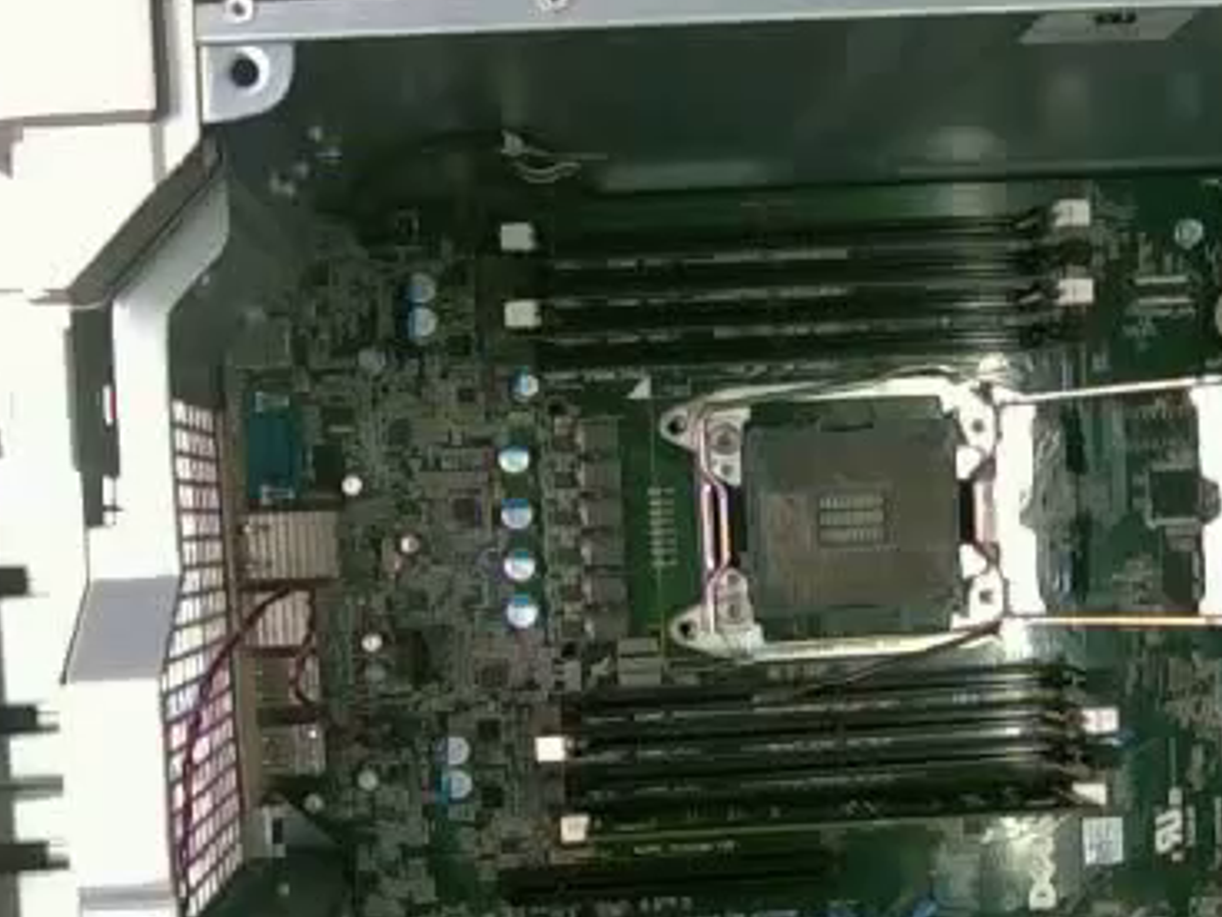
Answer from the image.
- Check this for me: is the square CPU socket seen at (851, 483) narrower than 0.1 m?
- Yes
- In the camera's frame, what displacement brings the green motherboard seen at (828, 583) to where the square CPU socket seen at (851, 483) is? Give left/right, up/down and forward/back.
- Right 0.006 m; up 0.027 m; back 0.001 m
